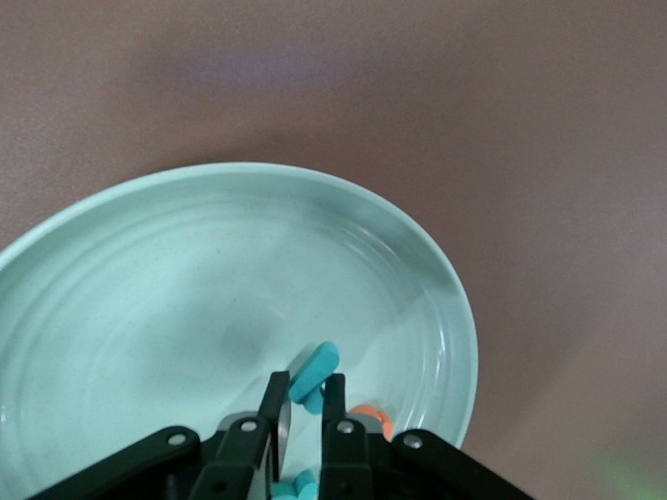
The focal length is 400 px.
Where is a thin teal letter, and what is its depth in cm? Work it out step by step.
Pixel: (315, 375)
Edge pixels: (302, 406), (325, 342)
Apparent size = √((325 − 302)² + (406 − 342)²) = 68 px
True size ≈ 2.5 cm
Distance = focal length × true size / apparent size = 400 × 2.5 / 68 = 14.7 cm
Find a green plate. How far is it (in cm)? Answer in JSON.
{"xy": [124, 271], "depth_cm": 13.8}
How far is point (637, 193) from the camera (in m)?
0.213
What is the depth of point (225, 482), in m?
0.089
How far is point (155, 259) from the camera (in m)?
0.141
